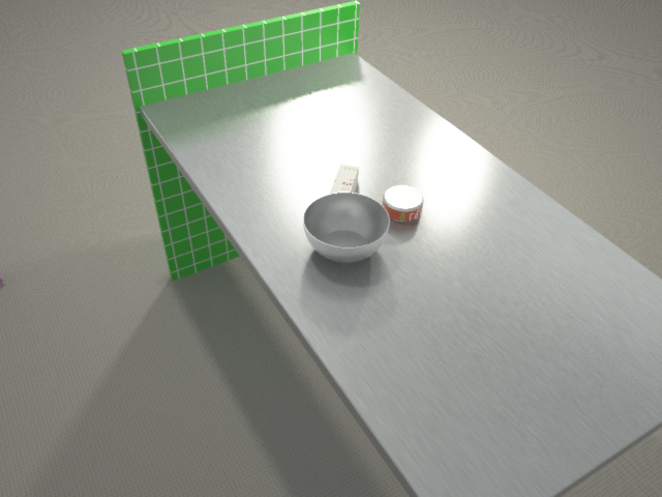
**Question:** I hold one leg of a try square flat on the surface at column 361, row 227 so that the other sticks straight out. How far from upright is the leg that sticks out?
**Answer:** about 43 deg

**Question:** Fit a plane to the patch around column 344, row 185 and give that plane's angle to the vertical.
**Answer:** about 90 deg

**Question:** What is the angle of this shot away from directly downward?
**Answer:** about 47 deg

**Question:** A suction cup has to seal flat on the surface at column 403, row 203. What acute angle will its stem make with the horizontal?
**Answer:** about 89 deg

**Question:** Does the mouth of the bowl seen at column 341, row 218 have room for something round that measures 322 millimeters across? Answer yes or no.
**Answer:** no

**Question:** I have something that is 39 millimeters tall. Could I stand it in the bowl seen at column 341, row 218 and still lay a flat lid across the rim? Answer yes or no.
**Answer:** yes

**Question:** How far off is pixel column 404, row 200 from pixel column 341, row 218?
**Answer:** about 137 millimeters

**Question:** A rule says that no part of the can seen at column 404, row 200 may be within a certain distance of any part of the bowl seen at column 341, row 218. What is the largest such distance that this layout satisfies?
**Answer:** about 49 millimeters

